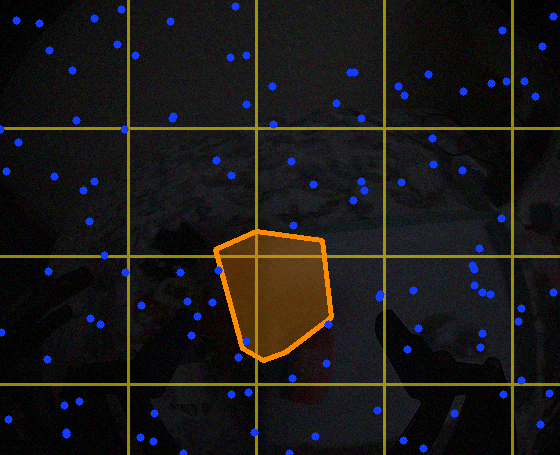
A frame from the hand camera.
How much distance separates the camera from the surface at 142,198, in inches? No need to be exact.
15 inches
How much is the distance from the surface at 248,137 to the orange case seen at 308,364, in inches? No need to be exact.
15 inches
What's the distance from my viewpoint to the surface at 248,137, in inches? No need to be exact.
15 inches
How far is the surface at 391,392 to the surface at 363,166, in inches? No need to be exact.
11 inches
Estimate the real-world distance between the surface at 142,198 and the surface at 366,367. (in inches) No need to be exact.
19 inches
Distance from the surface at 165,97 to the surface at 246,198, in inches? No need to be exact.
14 inches
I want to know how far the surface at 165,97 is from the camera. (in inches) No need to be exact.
14 inches
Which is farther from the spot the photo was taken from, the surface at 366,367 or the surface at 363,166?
the surface at 363,166
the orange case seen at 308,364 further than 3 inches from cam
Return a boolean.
true
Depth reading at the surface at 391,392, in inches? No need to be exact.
6 inches
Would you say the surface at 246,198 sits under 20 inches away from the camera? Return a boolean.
true
